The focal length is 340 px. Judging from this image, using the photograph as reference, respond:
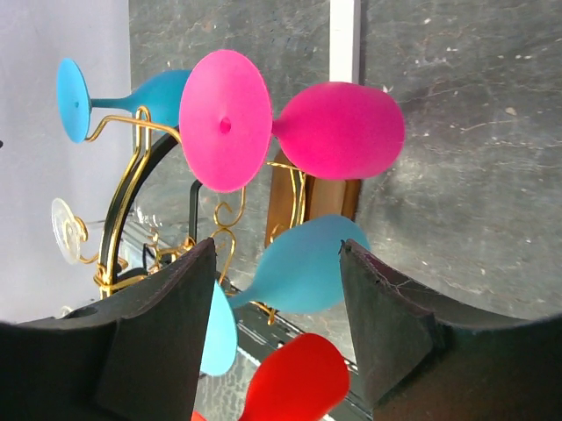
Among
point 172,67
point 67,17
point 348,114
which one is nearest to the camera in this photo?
point 348,114

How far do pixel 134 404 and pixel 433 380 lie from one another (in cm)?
6.1

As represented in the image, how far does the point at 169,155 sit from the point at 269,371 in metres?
0.50

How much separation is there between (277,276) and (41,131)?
0.69 m

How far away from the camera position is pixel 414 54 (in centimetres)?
35.6

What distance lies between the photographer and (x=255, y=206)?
1.822ft

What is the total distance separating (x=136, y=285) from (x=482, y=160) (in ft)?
1.13

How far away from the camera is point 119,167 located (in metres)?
0.86

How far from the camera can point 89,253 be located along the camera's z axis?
864 mm

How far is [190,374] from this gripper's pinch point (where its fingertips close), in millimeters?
61

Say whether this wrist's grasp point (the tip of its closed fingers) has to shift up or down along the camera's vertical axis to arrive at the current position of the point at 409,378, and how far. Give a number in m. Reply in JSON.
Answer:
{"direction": "down", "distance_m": 0.018}

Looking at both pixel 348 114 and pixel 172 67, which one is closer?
pixel 348 114

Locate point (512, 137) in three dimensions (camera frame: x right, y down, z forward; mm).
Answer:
(215, -69, 315)

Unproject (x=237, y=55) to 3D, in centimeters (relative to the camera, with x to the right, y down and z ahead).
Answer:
(-2.2, -7.8, 17.0)

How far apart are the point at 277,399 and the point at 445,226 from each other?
0.24 m

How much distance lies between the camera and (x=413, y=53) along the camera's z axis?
0.36 meters

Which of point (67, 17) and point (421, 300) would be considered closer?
point (421, 300)

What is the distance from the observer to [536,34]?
0.29 m

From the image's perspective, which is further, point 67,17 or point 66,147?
point 66,147

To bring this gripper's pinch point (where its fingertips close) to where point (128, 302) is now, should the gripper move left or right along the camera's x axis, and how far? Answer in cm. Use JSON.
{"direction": "left", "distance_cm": 3.5}

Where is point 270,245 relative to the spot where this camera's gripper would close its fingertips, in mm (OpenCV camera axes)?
(-7, 13, 151)

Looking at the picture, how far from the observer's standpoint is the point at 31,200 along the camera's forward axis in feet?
2.38

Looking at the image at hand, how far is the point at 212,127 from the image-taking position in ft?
0.64

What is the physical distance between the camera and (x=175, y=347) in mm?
93

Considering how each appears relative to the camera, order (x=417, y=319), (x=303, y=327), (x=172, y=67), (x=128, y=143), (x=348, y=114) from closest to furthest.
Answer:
(x=417, y=319) < (x=348, y=114) < (x=303, y=327) < (x=172, y=67) < (x=128, y=143)

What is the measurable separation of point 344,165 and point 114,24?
2.422ft

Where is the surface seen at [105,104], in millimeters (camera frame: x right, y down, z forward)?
(-172, -105, 335)
